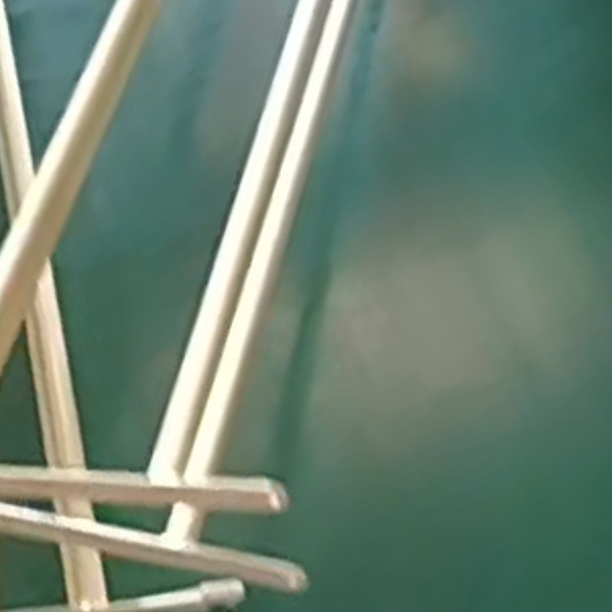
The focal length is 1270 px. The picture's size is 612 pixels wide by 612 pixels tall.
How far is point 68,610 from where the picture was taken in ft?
1.879

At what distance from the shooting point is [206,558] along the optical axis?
517 millimetres

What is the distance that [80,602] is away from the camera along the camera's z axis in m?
0.577

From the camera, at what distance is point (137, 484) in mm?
481

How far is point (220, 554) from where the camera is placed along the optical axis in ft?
1.695

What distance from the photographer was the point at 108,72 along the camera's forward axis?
0.667 m
